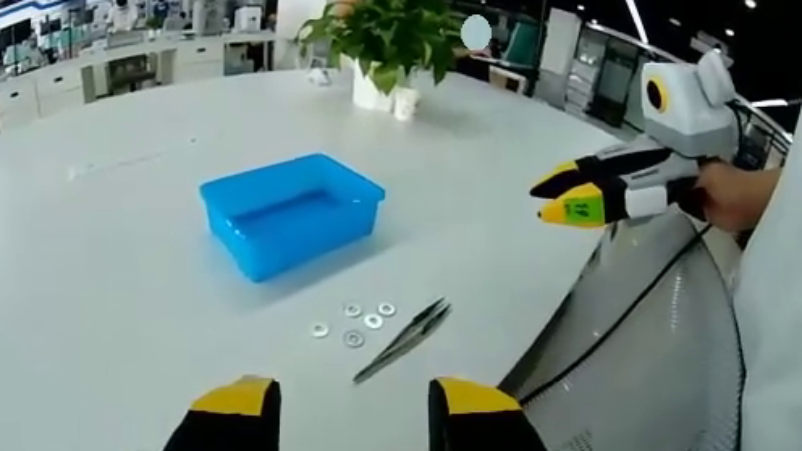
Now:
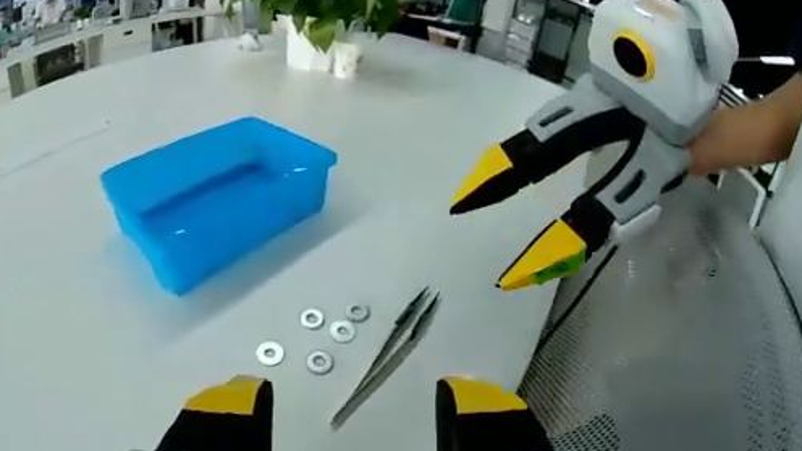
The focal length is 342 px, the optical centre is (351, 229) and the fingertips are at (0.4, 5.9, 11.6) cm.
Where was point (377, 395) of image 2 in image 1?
[391, 367]
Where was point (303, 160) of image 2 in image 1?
[359, 194]
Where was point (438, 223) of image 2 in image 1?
[465, 251]
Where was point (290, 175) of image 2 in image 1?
[348, 204]
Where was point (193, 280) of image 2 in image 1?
[269, 273]
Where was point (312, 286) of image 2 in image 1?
[357, 287]
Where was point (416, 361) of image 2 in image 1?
[424, 348]
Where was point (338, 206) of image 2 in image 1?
[383, 232]
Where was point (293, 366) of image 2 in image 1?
[334, 339]
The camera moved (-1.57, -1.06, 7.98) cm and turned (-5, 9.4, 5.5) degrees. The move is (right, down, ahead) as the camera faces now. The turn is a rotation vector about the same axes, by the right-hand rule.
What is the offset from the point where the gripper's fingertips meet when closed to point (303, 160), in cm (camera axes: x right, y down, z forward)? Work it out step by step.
Same point in image 1: (359, 194)
Lens distortion: small
With the camera's turn undone = (359, 194) rotated by (5, -9.4, -5.5) degrees = (297, 165)
Parallax in x = 297 − 303 = -6 px, too small to triangulate
Depth by eye ≈ 29.6 cm
Right of the camera ≈ -4.3 cm
Down from the camera ≈ -6.1 cm
From the fingertips = (right, down, depth) − fingertips = (-4.3, -6.1, 29.6) − (0.4, 5.9, 11.6) = (-4.7, -12.0, 18.0) cm
Between the fingers? no
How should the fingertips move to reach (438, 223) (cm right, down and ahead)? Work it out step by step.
Same point in image 1: (465, 251)
Lens distortion: too large to triangulate
Depth by eye ≈ 30.7 cm
Right of the camera ≈ 8.0 cm
Down from the camera ≈ -0.5 cm
From the fingertips = (right, down, depth) − fingertips = (8.0, -0.5, 30.7) − (0.4, 5.9, 11.6) = (7.6, -6.4, 19.1) cm
Between the fingers? no
